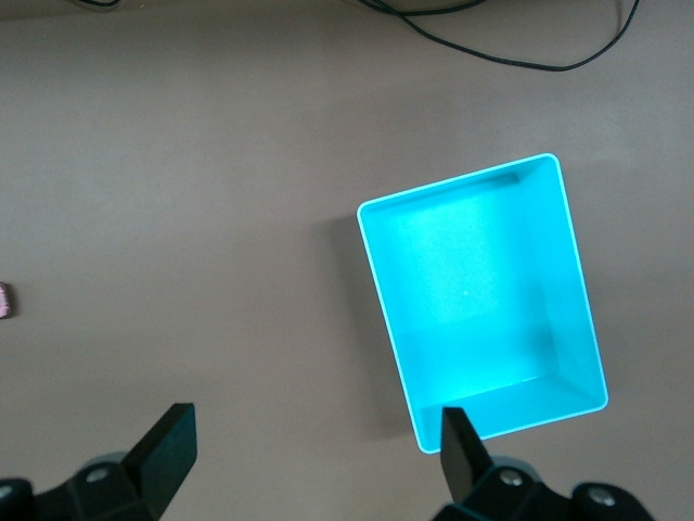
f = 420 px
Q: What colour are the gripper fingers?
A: Black
Q: How far do you reckon the bin @ (509, 407) is from the spot at (615, 237)?
A: Roughly 28.3 cm.
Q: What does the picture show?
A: An empty bright blue tray sits on a plain grey surface, with black gripper fingers at the bottom, dark cables at the top and a small pink object at the left edge.
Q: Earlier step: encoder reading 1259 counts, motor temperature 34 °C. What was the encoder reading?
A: 1259 counts
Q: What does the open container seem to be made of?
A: Plastic
